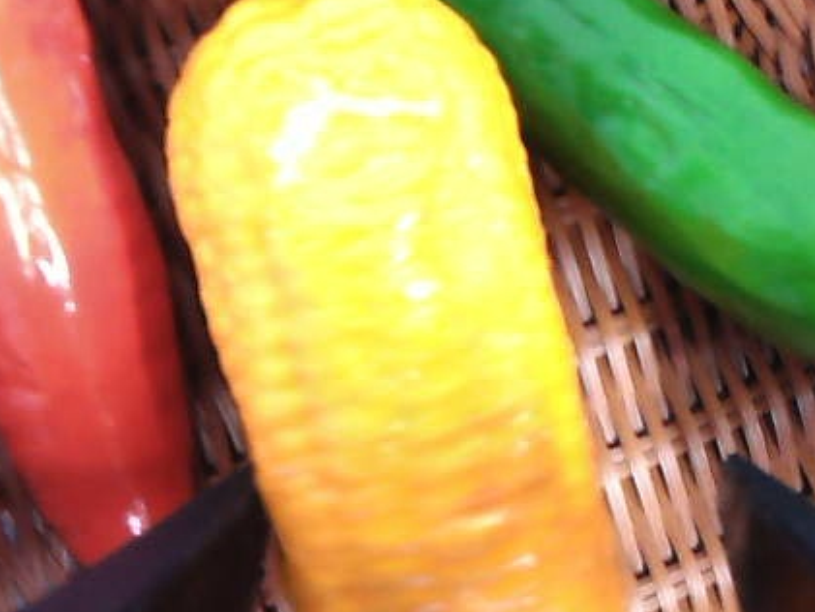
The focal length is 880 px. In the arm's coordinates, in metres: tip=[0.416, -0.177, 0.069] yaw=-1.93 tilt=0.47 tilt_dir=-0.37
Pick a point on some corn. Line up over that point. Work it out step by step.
Corn: at (351, 173)
Going straight down, the gripper lands at: (503, 483)
Error right in the image ~ -0.018 m
Error up in the image ~ 0.039 m
Image right, in the arm's axes = (cos(yaw), sin(yaw)) = (cos(-1.93), sin(-1.93)) = (-0.352, -0.936)
Image up, in the arm's axes = (-sin(yaw), cos(yaw)) = (0.936, -0.352)
Move = error right * image right + error up * image up = -0.018 * (-0.352, -0.936) + 0.039 * (0.936, -0.352) = (0.043, 0.003) m
Goal = tip + move = (0.416, -0.177) + (0.043, 0.003) = (0.459, -0.174) m
Distance to move = sqrt(0.043**2 + 0.003**2) = 0.043 m
Lined up before the move (within 0.02 m)? 0.043 >= 0.02, so no
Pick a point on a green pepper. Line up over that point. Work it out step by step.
Green pepper: at (763, 204)
Going straight down, the gripper lands at: (503, 483)
Error right in the image ~ 0.037 m
Error up in the image ~ 0.040 m
Image right, in the arm's axes = (cos(yaw), sin(yaw)) = (cos(-1.93), sin(-1.93)) = (-0.352, -0.936)
Image up, in the arm's axes = (-sin(yaw), cos(yaw)) = (0.936, -0.352)
Move = error right * image right + error up * image up = 0.037 * (-0.352, -0.936) + 0.040 * (0.936, -0.352) = (0.024, -0.049) m
Goal = tip + move = (0.416, -0.177) + (0.024, -0.049) = (0.440, -0.226) m
Distance to move = sqrt(0.024**2 + (-0.049)**2) = 0.055 m
Lined up before the move (within 0.02 m)? 0.055 >= 0.02, so no
